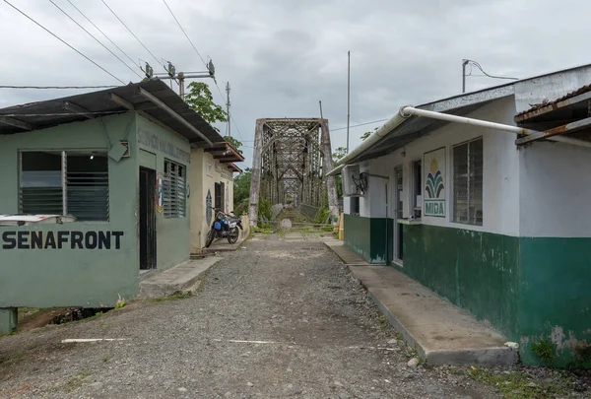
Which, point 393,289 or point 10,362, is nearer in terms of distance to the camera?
point 10,362

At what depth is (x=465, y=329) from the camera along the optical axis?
14.4ft

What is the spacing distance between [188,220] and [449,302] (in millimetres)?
6289

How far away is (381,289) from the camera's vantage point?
6562mm

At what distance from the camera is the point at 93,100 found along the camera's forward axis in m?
5.85

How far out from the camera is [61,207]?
6.53 m

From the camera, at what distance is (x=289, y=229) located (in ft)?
68.8

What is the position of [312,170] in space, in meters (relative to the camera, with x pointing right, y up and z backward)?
(1.54, 2.55, -37.03)

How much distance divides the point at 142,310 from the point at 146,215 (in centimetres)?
214

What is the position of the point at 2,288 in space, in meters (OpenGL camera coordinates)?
(-4.58, -1.39, -6.50)

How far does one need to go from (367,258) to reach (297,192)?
162 feet

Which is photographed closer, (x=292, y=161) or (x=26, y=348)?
(x=26, y=348)

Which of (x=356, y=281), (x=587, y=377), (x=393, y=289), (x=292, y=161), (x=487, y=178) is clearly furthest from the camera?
(x=292, y=161)

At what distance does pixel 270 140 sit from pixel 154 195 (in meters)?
18.4

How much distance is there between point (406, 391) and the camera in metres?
3.42

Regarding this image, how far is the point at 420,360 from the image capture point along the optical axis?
3.92m

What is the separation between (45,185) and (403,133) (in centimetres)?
556

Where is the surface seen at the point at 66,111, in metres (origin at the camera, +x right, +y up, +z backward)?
(-3.30, 1.26, -5.98)

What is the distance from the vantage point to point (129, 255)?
650 cm

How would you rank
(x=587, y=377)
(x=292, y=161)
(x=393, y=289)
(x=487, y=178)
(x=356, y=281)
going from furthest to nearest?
1. (x=292, y=161)
2. (x=356, y=281)
3. (x=393, y=289)
4. (x=487, y=178)
5. (x=587, y=377)

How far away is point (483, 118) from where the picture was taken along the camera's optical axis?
4512mm

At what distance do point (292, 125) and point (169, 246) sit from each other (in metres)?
20.9

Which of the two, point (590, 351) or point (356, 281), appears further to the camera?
point (356, 281)
